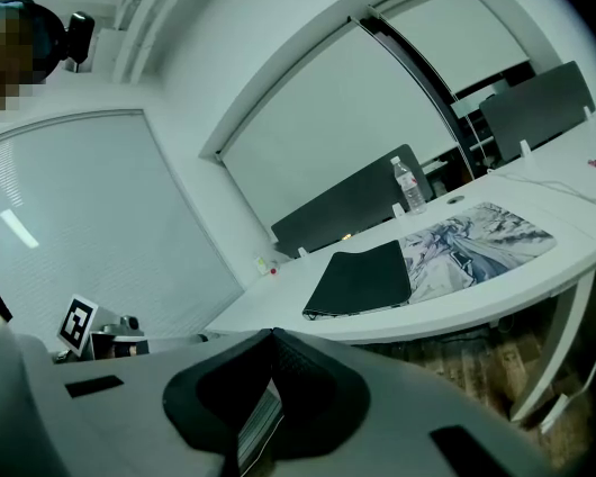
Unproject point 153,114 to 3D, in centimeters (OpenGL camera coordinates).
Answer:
(-107.4, 98.1, -85.8)

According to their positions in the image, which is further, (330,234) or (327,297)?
(330,234)

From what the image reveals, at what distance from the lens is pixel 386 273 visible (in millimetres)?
395

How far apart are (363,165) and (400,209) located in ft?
1.026

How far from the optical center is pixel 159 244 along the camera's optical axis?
721mm

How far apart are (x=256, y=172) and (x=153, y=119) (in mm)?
931

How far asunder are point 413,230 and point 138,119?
177.6 centimetres

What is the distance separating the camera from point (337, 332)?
0.306 m

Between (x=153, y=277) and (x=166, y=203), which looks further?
(x=166, y=203)

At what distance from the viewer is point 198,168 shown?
3.427 ft

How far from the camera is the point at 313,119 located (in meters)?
0.843

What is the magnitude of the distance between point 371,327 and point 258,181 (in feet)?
3.612

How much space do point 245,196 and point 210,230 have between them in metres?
0.405

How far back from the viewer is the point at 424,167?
722 millimetres

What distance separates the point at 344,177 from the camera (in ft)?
2.955

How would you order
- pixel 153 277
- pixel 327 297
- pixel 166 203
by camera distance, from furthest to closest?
pixel 166 203, pixel 153 277, pixel 327 297

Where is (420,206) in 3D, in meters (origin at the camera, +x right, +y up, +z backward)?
(0.465, 0.121, -0.584)

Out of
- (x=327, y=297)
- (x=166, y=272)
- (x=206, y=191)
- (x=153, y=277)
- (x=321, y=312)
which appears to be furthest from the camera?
(x=206, y=191)

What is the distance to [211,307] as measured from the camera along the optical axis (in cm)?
82.0

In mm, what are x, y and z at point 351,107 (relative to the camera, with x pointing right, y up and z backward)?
(291, 669, -748)

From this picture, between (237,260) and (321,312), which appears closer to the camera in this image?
(321,312)

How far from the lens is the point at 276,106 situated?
0.885 meters

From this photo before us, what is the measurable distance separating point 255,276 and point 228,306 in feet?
0.902
